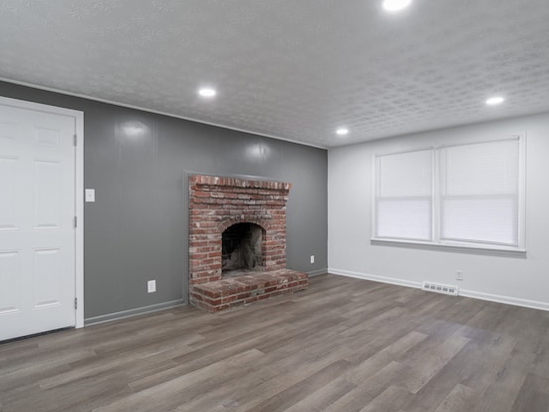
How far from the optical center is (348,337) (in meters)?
2.97

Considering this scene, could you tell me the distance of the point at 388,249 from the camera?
205 inches

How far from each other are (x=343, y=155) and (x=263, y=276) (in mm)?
2696

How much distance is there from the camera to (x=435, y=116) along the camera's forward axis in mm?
4003

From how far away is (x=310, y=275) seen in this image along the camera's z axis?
560cm

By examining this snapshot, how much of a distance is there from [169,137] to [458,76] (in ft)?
10.0

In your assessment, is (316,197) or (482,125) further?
(316,197)

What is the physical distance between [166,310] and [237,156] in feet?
7.42

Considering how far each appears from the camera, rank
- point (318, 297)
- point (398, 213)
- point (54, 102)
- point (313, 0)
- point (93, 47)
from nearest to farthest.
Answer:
point (313, 0) < point (93, 47) < point (54, 102) < point (318, 297) < point (398, 213)

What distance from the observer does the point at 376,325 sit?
10.8ft

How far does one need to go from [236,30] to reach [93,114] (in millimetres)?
2065

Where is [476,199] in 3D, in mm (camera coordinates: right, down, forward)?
(2707, -87, 4357)

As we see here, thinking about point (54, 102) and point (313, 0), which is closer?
point (313, 0)

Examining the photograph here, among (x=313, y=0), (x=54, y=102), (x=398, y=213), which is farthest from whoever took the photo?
(x=398, y=213)

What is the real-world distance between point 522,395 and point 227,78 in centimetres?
317

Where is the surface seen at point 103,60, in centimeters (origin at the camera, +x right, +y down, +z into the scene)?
(-131, -110, 247)

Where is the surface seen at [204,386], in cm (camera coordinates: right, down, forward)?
(-47, 122, 213)

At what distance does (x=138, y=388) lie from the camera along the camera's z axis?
2098mm

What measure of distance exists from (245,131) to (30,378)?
3.65 metres

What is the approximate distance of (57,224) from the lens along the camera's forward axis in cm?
309

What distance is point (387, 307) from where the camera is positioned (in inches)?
153

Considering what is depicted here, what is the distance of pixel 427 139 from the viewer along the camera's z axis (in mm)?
4802

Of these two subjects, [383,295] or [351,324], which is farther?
[383,295]
